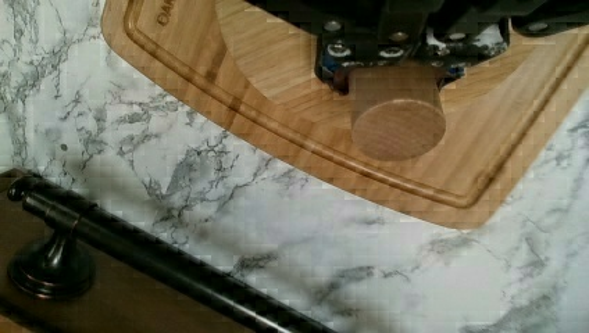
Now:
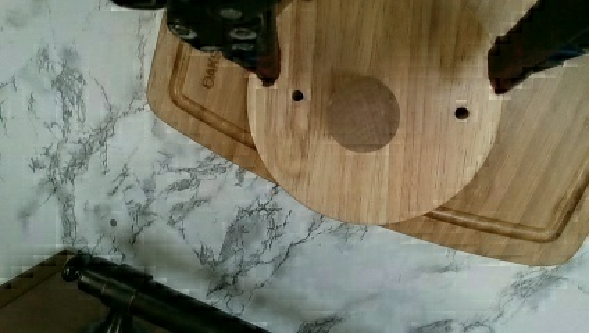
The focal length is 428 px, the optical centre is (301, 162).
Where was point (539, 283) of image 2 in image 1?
[454, 243]
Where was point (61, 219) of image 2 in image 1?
[11, 139]
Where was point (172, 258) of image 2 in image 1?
[121, 187]
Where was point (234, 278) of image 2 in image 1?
[179, 211]
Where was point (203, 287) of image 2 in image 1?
[149, 218]
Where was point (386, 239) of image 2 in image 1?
[324, 190]
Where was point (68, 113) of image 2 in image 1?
[20, 32]
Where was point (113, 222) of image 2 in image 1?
[63, 147]
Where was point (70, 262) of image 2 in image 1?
[15, 184]
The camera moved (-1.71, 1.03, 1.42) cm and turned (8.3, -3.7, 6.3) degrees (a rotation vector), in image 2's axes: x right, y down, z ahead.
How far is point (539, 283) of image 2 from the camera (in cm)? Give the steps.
Same point in image 1: (454, 243)
Lens distortion: small
Corrected for the turn = (454, 243) rotated by (-8.3, 3.7, -6.3) degrees = (504, 292)
Disparity in x = 504 - 539 = -35 px
Pixels from centre = 504 - 301 = 203 px
Depth = (focal length · move right - pixels from centre · move ahead) / disparity = (428 · (-1.71) - 203 · 1.42) / (-35) = (-731.88 - 288.26) / (-35) = -1020.14 / (-35) = 29.1 cm
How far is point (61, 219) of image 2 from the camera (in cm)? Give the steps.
Same point in image 1: (11, 139)
Lens distortion: small
Corrected for the turn = (11, 139) rotated by (-8.3, 3.7, -6.3) degrees = (50, 230)
Disparity in x = 50 - 61 = -11 px
Pixels from centre = 50 - 301 = -251 px
Depth = (focal length · move right - pixels from centre · move ahead) / disparity = (428 · (-1.71) - (-251) · 1.42) / (-11) = (-731.88 - (-356.42)) / (-11) = -375.46 / (-11) = 34.1 cm
